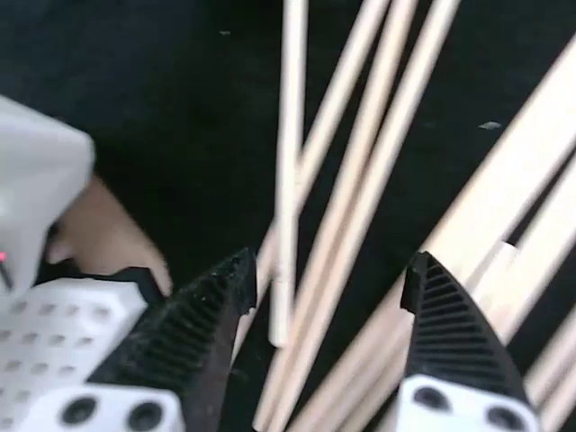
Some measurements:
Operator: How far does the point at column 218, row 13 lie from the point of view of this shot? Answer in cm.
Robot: around 13.6 cm
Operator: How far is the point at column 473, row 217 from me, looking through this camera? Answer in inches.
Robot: around 5.2 in
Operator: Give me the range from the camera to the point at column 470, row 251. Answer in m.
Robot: around 0.132 m
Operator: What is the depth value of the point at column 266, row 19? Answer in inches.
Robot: around 5.3 in
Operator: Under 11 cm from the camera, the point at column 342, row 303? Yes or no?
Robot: no
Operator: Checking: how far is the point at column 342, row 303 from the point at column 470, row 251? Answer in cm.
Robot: around 4.4 cm
